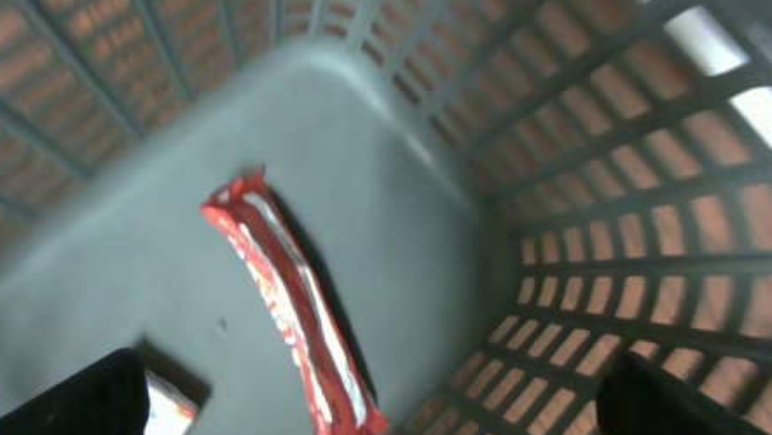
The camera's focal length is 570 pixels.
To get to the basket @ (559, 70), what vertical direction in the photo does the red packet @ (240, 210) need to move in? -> Up
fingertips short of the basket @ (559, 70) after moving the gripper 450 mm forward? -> Nope
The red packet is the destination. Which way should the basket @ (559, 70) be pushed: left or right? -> Left
